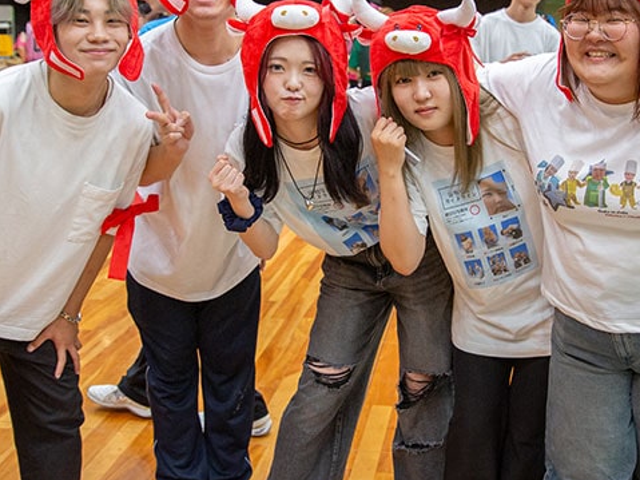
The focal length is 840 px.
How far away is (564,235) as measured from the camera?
196 centimetres

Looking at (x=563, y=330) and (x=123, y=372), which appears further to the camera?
(x=123, y=372)

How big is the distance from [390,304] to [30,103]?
3.64ft

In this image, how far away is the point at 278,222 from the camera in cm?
233

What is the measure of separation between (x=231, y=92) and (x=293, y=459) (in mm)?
1063

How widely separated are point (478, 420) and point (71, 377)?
112cm

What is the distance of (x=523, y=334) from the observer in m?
2.19

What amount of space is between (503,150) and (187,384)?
1.24 meters

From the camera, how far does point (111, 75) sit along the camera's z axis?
7.64ft

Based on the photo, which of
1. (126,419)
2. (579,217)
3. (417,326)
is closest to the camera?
(579,217)

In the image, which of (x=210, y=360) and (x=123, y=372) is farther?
(x=123, y=372)

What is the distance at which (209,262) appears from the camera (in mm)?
2516

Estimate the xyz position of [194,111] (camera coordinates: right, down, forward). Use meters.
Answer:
(-0.36, -0.37, 2.42)

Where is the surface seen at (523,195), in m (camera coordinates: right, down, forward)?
(0.52, -0.11, 2.12)

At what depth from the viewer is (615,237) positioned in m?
1.85

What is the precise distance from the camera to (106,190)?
2.19m

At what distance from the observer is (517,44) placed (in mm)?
5441

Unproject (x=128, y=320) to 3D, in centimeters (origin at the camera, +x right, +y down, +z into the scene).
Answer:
(-105, 44, 469)

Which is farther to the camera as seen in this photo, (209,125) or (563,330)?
(209,125)

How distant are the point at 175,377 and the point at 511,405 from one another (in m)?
1.04

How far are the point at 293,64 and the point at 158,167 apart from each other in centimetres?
51

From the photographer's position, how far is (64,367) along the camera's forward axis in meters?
2.33

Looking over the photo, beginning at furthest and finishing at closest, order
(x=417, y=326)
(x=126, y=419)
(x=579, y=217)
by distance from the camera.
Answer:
(x=126, y=419) → (x=417, y=326) → (x=579, y=217)
